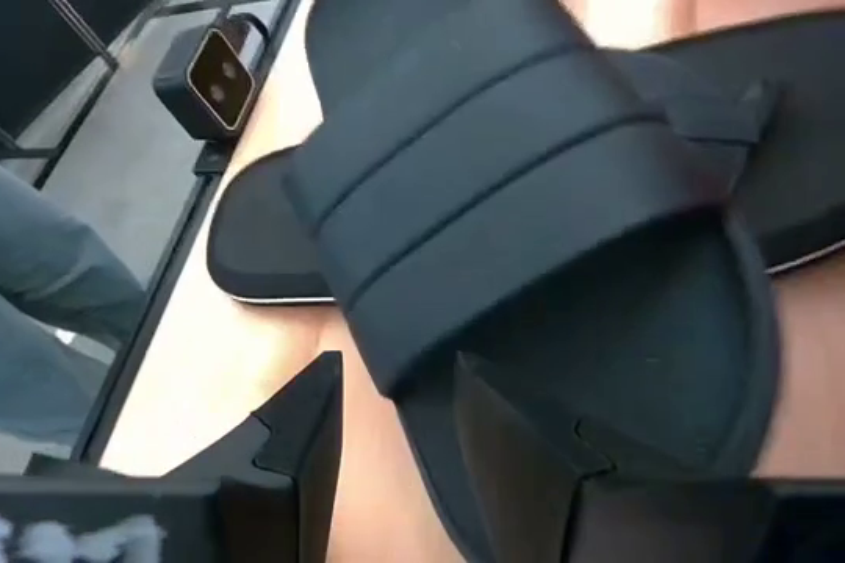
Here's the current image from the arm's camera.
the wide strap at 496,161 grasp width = 0.079 meters
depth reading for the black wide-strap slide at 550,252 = 0.100 meters
